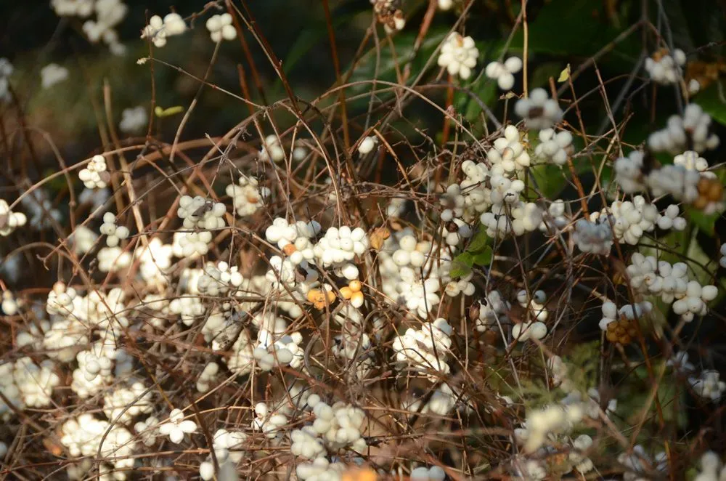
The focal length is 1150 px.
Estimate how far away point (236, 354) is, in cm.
83.7
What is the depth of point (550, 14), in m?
0.909
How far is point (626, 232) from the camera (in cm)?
72.9
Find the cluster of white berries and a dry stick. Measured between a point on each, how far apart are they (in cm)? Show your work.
Cluster of white berries: pixel (671, 285), depth ≈ 72.2 cm
Dry stick: pixel (123, 163), depth ≈ 96.6 cm
Offset across the image ≈ 40.7 cm
Depth offset = 96.6 - 72.2 = 24.4 cm
Distance = √(offset across the image² + depth offset²) = √(40.7² + 24.4²) = 47.5 cm
